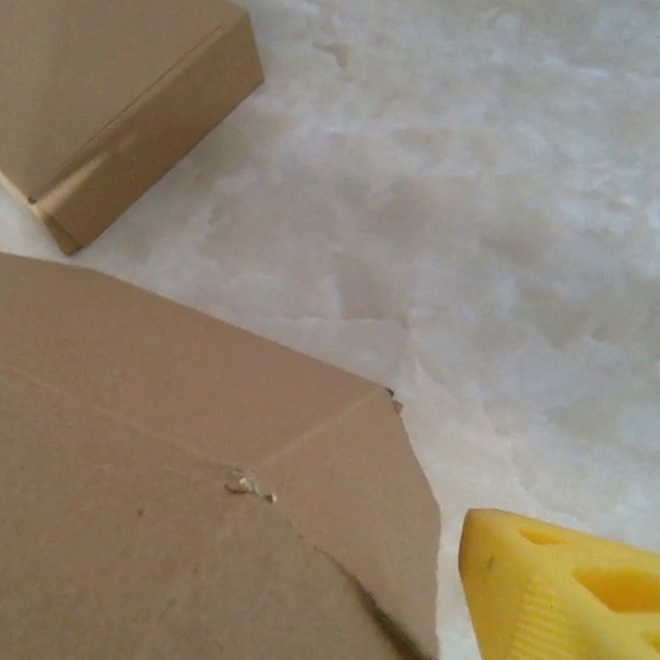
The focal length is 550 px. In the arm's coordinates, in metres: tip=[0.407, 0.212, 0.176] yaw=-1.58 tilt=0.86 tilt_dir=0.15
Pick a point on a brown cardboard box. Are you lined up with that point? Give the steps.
Brown cardboard box: pixel (80, 91)
Spot straight below the gripper: (342, 551)
Offset right in the image ≈ -0.123 m
Offset up in the image ≈ 0.225 m
Image right, in the arm's axes = (cos(yaw), sin(yaw)) = (cos(-1.58), sin(-1.58)) = (-0.009, -1.000)
Image up, in the arm's axes = (-sin(yaw), cos(yaw)) = (1.000, -0.009)
Move = offset right × image right + offset up × image up = -0.123 × (-0.009, -1.000) + 0.225 × (1.000, -0.009) = (0.226, 0.121) m
New position = tip + move = (0.407, 0.212) + (0.226, 0.121) = (0.633, 0.333) m
Distance to move = √(0.226² + 0.121²) = 0.256 m
Lined up (within 0.02 m)? 0.256 ≥ 0.02, so no
